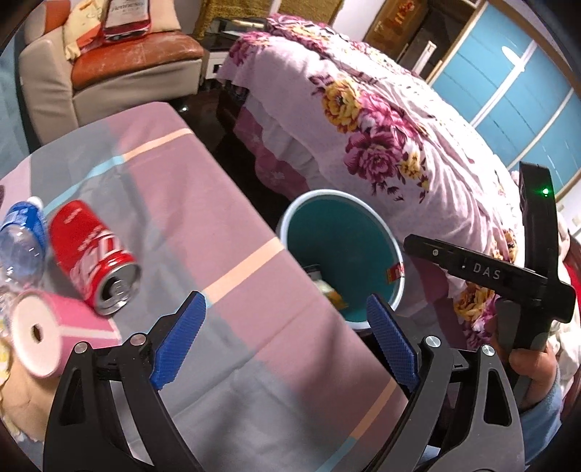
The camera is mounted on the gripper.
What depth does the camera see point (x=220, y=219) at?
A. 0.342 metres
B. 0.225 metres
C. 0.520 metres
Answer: B
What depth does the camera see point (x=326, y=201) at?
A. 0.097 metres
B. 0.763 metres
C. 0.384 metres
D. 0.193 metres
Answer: C
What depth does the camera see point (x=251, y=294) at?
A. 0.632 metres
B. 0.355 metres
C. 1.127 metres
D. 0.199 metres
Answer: D
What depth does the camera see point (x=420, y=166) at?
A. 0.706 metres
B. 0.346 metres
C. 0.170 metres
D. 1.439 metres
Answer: B
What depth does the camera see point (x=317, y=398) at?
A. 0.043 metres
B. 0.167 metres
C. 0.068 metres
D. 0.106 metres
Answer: B
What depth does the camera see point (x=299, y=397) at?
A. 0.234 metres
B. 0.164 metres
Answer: B
